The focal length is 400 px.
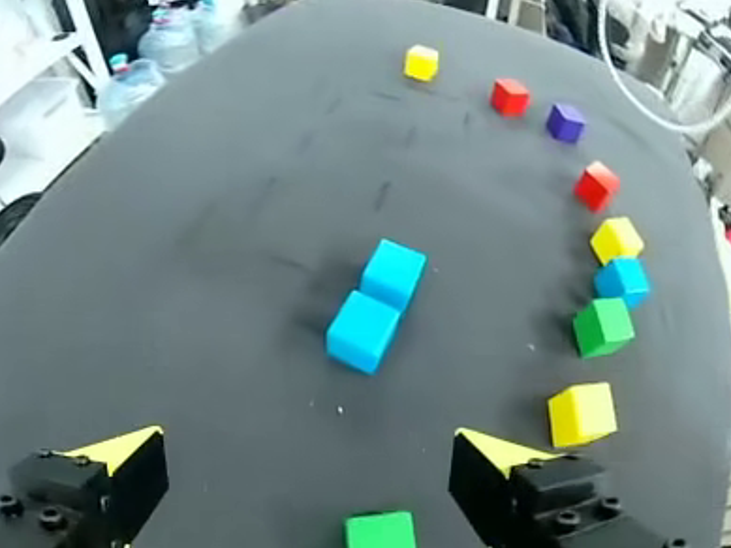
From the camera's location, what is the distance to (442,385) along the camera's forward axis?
0.224 m

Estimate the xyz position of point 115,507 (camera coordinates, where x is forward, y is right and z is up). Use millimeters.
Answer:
(62, -53, -52)

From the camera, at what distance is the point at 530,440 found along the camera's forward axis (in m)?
0.207

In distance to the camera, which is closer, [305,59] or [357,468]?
[357,468]

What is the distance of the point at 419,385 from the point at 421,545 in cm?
9.2

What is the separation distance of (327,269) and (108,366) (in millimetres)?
160

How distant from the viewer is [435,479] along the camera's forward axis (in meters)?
0.193

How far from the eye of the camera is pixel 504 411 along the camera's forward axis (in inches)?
8.54

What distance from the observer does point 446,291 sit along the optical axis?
260 millimetres

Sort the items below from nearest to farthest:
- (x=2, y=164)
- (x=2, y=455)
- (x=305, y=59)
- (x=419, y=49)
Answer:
1. (x=2, y=455)
2. (x=419, y=49)
3. (x=305, y=59)
4. (x=2, y=164)

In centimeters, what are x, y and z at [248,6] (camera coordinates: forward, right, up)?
(225.4, -74.5, 192.1)

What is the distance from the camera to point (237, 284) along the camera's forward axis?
0.250 metres

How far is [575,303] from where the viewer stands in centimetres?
26.5

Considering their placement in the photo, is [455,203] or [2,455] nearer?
[2,455]

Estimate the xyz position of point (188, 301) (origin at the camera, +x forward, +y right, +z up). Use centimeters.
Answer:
(24.0, -11.5, -1.7)

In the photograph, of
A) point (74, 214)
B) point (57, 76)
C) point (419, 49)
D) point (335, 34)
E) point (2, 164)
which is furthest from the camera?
point (57, 76)

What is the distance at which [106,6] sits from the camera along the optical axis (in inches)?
41.81

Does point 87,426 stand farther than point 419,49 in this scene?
No

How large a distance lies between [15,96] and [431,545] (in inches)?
75.09

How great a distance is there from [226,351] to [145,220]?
5.40 inches

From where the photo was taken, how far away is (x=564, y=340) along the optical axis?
9.73 inches

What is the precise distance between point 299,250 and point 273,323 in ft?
0.191

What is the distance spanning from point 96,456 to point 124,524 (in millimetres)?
18
